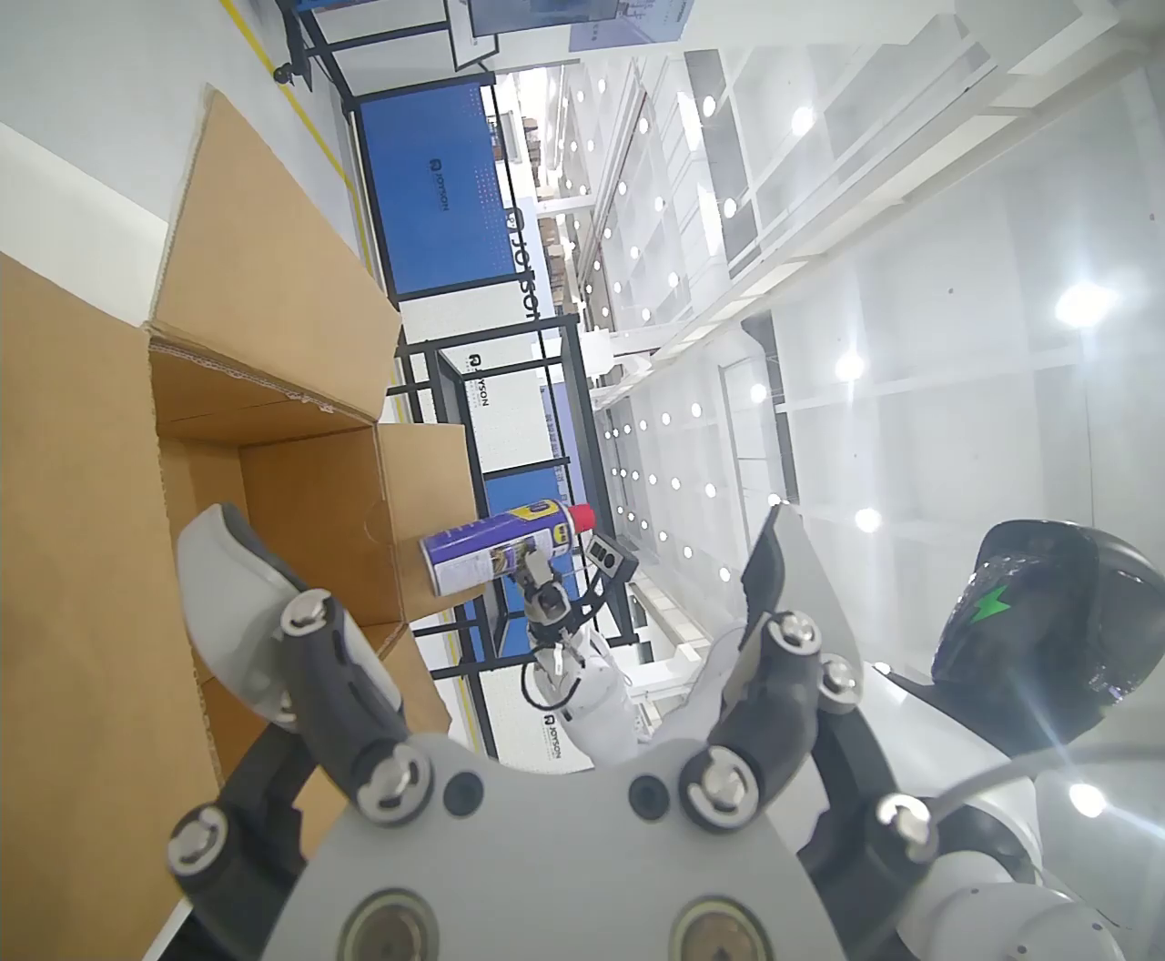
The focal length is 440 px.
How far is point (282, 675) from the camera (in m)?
0.083
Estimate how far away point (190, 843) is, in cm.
6.1
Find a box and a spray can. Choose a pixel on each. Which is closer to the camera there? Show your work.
Box: at (248, 395), depth ≈ 27.7 cm
Spray can: at (487, 549), depth ≈ 44.3 cm
Compare the depths: 27.7 < 44.3
Answer: box
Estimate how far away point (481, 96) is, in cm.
301.5
